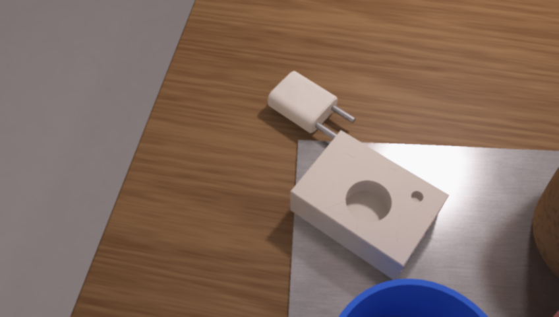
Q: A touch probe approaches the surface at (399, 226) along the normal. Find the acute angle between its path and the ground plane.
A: 90°
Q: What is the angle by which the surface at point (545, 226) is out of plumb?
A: 7°
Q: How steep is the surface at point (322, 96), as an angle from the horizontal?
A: 1°
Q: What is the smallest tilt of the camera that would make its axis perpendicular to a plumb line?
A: 60°
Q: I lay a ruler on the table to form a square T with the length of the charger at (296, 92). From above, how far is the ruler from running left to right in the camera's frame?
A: 48°
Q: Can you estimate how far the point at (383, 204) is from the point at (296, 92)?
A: 4 inches
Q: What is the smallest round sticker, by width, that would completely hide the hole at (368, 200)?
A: 1 inch
